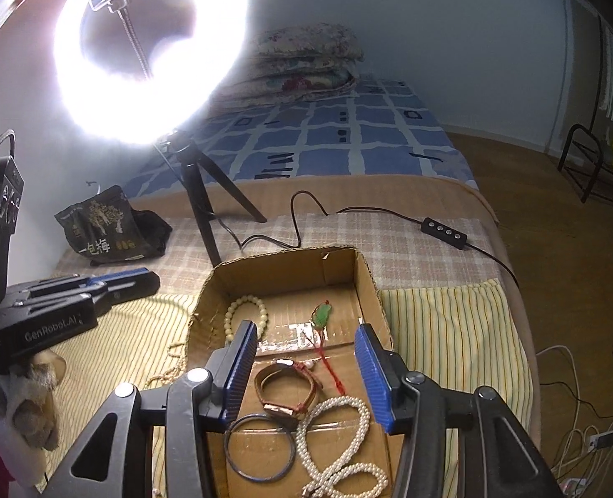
Does the camera see the brown leather watch @ [285, 389] at a greater distance than pixel [87, 187]? No
Does the camera see the open cardboard box @ [367, 278] at a greater distance than the dark snack bag @ [105, 229]? No
Does the camera see the cloth @ [446, 337] at a greater distance than pixel [194, 119]? No
Does the camera see pixel [113, 313] at a greater distance than pixel [193, 133]? No
